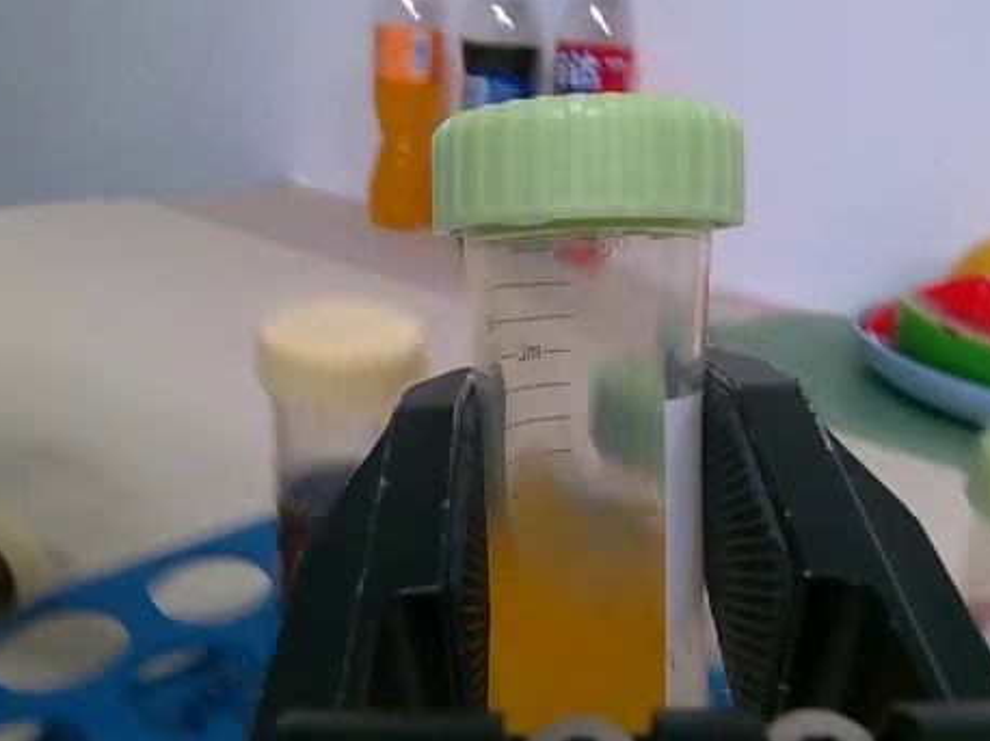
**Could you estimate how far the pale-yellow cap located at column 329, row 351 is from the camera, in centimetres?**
16.4 cm

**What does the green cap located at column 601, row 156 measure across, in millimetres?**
13 mm

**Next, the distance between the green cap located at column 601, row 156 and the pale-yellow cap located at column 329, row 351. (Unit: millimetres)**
93 mm

